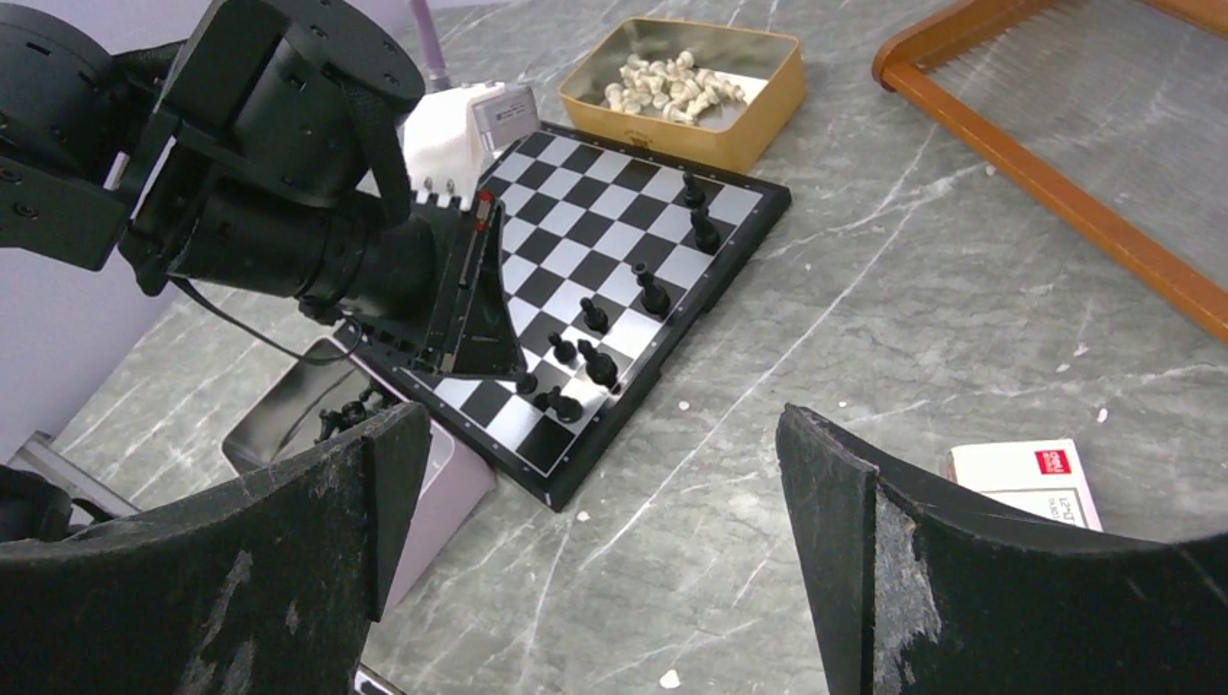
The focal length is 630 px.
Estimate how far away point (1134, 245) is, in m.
0.341
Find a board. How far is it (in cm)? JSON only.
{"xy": [585, 188], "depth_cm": 53.1}
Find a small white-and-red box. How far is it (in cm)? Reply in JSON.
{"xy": [1025, 474], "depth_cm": 28.9}
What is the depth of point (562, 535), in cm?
38.9
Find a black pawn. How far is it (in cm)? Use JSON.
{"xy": [598, 362], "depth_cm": 41.9}
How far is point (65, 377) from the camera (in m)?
0.646
